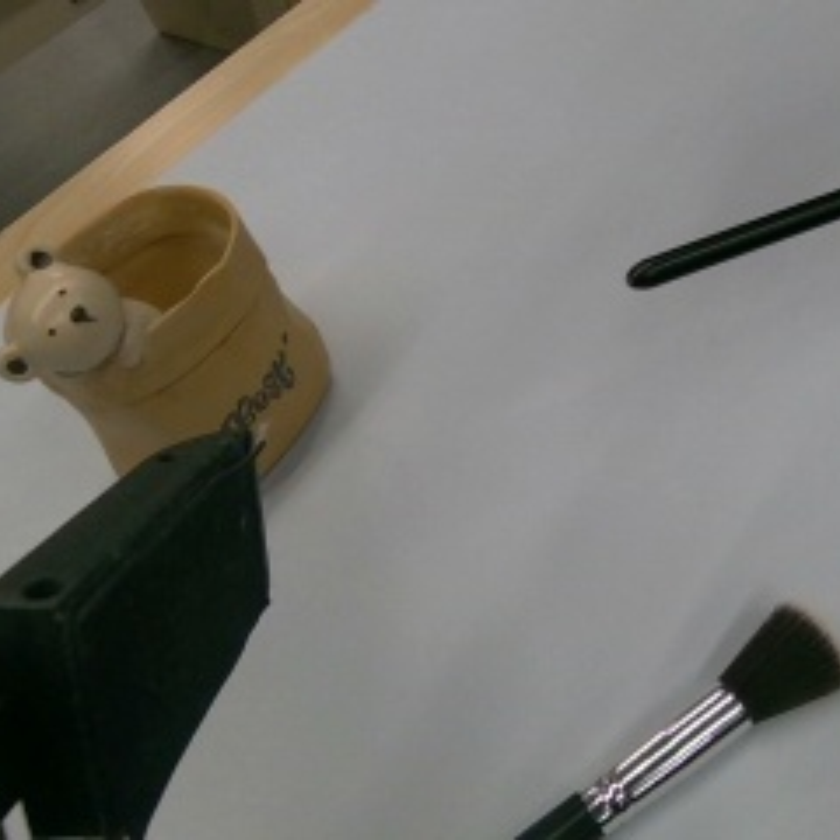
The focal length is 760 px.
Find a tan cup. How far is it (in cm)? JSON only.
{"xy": [201, 341], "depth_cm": 22.3}
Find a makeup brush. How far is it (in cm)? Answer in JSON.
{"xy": [698, 726], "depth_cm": 19.0}
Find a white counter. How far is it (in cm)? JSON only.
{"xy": [523, 400], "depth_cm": 26.8}
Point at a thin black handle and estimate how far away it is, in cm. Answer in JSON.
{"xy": [799, 218], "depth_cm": 14.6}
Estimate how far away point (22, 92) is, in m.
1.835
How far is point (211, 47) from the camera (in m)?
1.776
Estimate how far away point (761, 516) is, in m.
0.227
